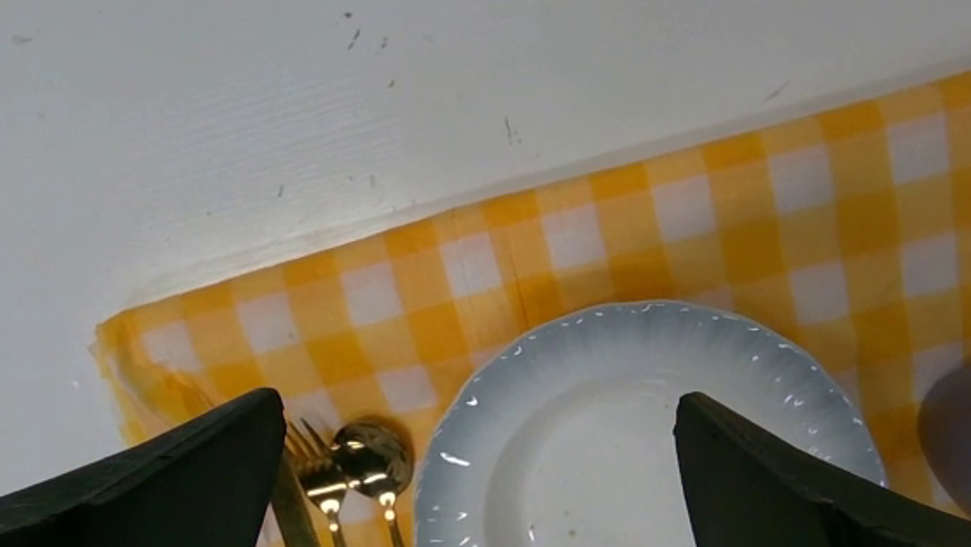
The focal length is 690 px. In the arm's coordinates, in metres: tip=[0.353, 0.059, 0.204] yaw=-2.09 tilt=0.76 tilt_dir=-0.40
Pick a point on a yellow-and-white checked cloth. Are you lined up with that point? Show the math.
Yellow-and-white checked cloth: at (868, 228)
Spot straight below the gripper: (531, 324)
Offset right in the image ≈ 0.146 m
Offset up in the image ≈ 0.041 m
Image right, in the arm's axes = (cos(yaw), sin(yaw)) = (cos(-2.09), sin(-2.09)) = (-0.496, -0.868)
Image up, in the arm's axes = (-sin(yaw), cos(yaw)) = (0.868, -0.496)
Move = offset right × image right + offset up × image up = 0.146 × (-0.496, -0.868) + 0.041 × (0.868, -0.496) = (-0.037, -0.147) m
Goal = tip + move = (0.353, 0.059) + (-0.037, -0.147) = (0.316, -0.088) m
Distance to move = √((-0.037)² + (-0.147)²) = 0.152 m
Lined up (within 0.02 m)? 0.152 ≥ 0.02, so no
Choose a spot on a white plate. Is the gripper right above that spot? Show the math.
White plate: at (554, 533)
Spot straight below the gripper: (531, 324)
Offset right in the image ≈ 0.010 m
Offset up in the image ≈ -0.107 m
Image right, in the arm's axes = (cos(yaw), sin(yaw)) = (cos(-2.09), sin(-2.09)) = (-0.496, -0.868)
Image up, in the arm's axes = (-sin(yaw), cos(yaw)) = (0.868, -0.496)
Move = offset right × image right + offset up × image up = 0.010 × (-0.496, -0.868) + (-0.107) × (0.868, -0.496) = (-0.098, 0.044) m
Goal = tip + move = (0.353, 0.059) + (-0.098, 0.044) = (0.255, 0.103) m
Distance to move = √((-0.098)² + 0.044²) = 0.107 m
Lined up (within 0.02 m)? 0.107 ≥ 0.02, so no
